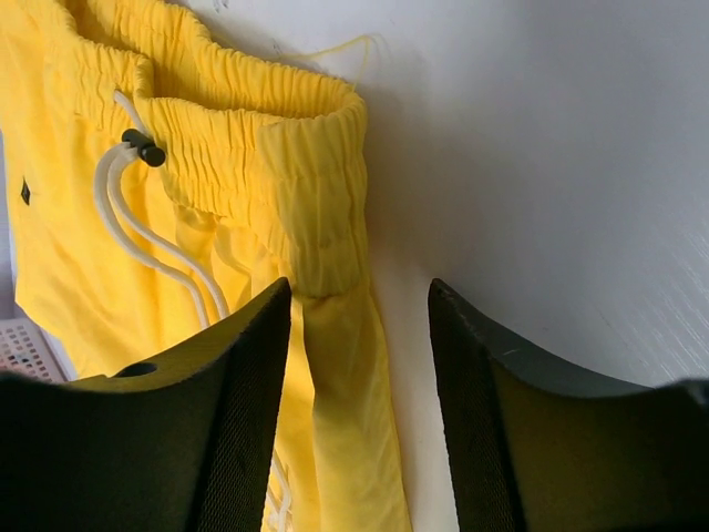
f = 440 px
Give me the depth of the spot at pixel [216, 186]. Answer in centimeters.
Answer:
About 19 centimeters from the camera.
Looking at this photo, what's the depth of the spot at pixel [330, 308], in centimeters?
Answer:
15 centimeters or so.
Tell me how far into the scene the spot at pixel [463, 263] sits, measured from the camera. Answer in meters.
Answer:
0.16 meters.
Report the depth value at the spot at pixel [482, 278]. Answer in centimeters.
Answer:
I'd estimate 16 centimeters.
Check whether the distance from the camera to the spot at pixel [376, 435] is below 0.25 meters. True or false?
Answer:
true
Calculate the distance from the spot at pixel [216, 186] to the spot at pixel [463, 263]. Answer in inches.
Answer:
My estimate is 4 inches.
